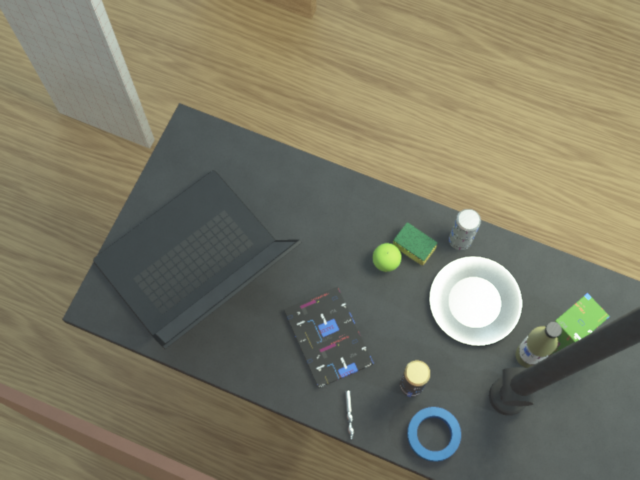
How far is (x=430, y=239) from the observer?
6.832 feet

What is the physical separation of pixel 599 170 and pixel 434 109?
582 mm

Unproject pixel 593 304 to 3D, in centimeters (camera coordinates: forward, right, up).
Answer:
(189.7, 57.0, -13.5)

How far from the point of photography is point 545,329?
182.0cm

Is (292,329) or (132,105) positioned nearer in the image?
(292,329)

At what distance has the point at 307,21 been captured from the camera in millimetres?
3208

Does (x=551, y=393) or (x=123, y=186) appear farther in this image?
(x=123, y=186)

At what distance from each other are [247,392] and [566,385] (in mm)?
703

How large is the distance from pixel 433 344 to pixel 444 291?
0.409 ft

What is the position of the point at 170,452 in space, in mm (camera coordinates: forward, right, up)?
(2695, -443, -630)

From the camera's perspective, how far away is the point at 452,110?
308.7cm

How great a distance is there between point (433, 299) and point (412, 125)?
1140mm

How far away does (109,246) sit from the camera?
2104mm

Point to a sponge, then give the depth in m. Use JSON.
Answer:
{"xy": [414, 244], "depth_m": 2.078}

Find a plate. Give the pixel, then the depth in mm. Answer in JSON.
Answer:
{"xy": [475, 300], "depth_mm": 2067}

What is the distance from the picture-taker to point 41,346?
280.5cm

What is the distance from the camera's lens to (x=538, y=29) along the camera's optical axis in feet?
10.488

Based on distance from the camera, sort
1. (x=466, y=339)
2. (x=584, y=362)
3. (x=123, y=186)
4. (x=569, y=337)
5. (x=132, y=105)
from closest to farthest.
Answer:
(x=584, y=362)
(x=569, y=337)
(x=466, y=339)
(x=132, y=105)
(x=123, y=186)

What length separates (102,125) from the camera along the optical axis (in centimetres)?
301.9
